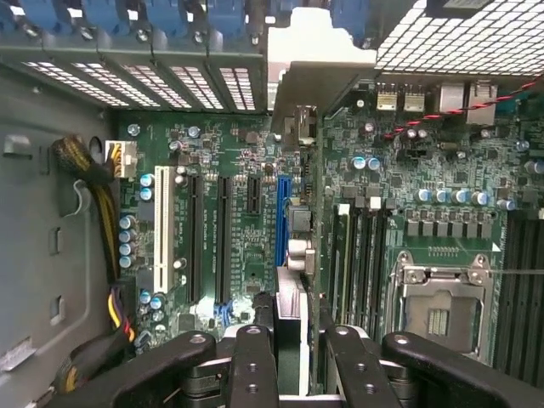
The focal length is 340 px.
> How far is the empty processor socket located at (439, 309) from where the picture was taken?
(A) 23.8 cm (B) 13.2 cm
A
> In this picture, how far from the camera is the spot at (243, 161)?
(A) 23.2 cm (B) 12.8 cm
A
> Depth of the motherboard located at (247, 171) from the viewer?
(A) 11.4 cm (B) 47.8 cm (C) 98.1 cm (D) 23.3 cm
D
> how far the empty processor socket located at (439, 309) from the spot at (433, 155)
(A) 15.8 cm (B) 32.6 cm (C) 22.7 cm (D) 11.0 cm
D
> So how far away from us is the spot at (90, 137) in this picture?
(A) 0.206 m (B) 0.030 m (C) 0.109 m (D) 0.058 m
A
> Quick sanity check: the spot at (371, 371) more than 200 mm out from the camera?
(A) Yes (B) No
B
